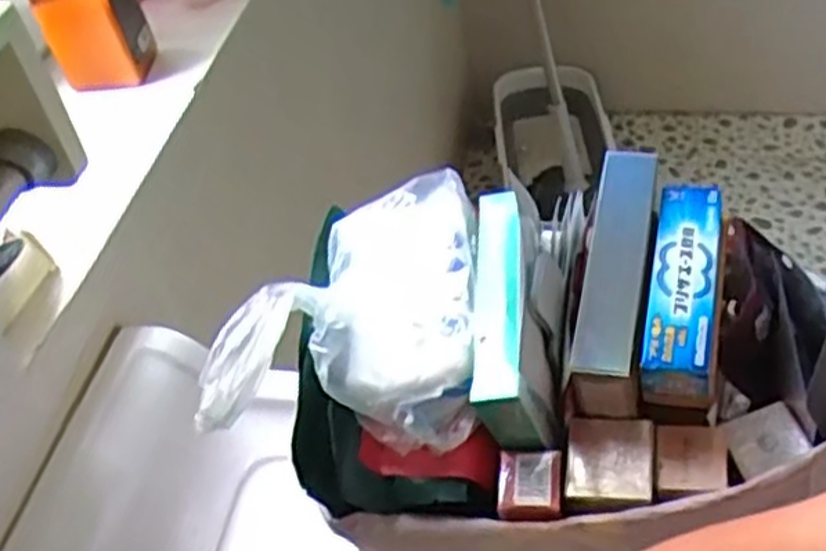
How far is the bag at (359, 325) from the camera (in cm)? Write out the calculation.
Endpoints: (441, 169), (441, 451)
True size ≈ 14.1 cm
Size in pixels = 451 − 169 = 282 px
Focal length ≈ 890 px
Distance from the camera = focal length × true size ÷ size in pixels = 890 × 14.1 ÷ 282 = 44.5 cm
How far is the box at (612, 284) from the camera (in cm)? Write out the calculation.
Endpoints: (624, 151), (600, 418)
True size ≈ 13.6 cm
Size in pixels = √((624 − 600)² + (418 − 151)²) = 268 px
Distance from the camera = focal length × true size ÷ size in pixels = 890 × 13.6 ÷ 268 = 45.2 cm
